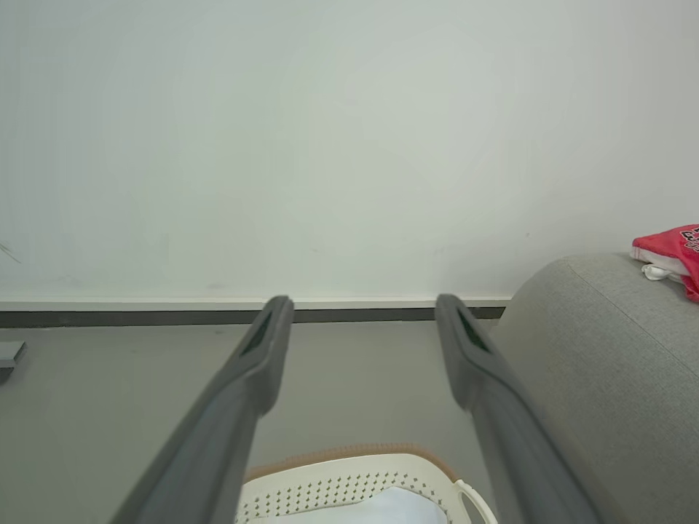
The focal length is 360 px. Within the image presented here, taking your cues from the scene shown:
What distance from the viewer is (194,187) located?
0.625 meters

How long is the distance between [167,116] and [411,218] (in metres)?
0.469

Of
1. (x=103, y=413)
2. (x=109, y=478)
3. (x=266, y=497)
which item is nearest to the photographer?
(x=266, y=497)

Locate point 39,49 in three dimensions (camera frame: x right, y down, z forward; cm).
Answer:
(-42.8, -29.5, 48.4)

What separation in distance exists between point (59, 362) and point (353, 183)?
641mm

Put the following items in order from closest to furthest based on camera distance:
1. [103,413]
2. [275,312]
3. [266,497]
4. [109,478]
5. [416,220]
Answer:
[275,312] → [266,497] → [109,478] → [103,413] → [416,220]

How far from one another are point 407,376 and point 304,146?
501 millimetres

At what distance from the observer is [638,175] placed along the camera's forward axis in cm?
79.0

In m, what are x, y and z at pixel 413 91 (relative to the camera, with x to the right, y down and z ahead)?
(0.108, -0.290, 0.610)

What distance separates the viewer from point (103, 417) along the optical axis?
1.868ft

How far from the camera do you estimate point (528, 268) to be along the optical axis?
2.907 feet

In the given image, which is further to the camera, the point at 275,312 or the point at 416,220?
the point at 416,220

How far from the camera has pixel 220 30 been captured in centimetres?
51.6

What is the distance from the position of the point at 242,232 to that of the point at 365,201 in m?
0.246

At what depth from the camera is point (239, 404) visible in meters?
0.075

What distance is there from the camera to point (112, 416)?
573mm

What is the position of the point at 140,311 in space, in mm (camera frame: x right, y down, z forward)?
(-424, 100, 718)

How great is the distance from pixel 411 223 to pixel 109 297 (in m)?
0.628

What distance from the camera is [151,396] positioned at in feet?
2.020

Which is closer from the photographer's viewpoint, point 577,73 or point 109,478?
point 109,478

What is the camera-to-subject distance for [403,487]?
466 millimetres

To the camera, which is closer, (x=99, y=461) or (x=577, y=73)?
(x=99, y=461)

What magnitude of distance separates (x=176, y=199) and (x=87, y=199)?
14.2cm
